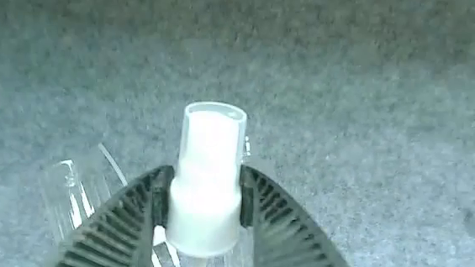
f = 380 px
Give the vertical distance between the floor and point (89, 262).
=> ~200 millimeters
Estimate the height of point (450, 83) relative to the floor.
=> ~0 millimeters
